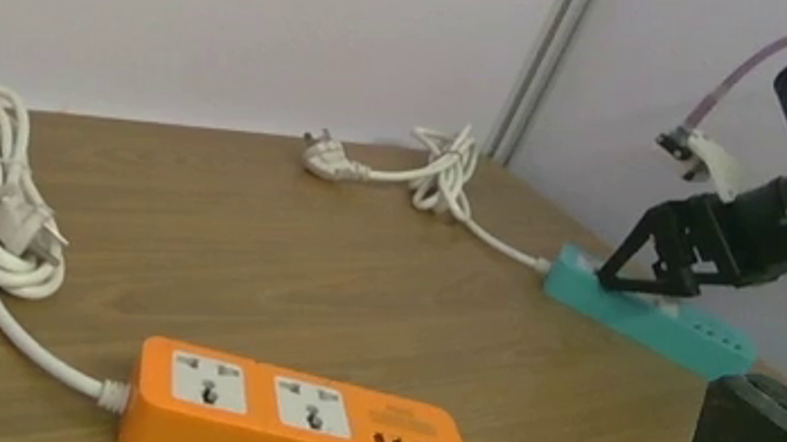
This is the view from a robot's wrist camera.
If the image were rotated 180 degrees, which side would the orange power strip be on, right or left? right
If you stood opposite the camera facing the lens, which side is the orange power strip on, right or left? right
